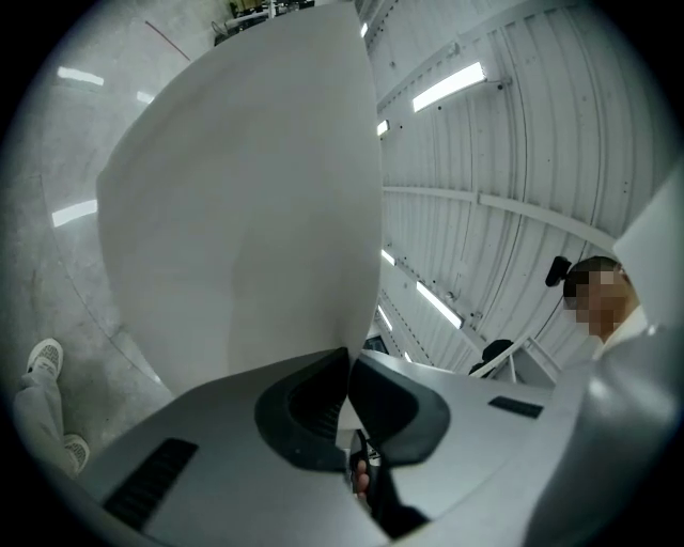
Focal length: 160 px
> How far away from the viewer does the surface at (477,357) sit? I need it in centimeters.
The camera is 204.8 cm from the surface at (477,357).
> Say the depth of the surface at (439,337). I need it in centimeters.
Looks like 341.7 cm.
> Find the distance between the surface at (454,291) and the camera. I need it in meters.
It's roughly 2.784 m from the lens.
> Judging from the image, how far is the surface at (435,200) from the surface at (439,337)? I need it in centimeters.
Estimated: 314.6 cm.
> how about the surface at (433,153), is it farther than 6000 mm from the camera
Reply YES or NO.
NO.
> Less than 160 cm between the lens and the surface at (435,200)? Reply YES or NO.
NO.
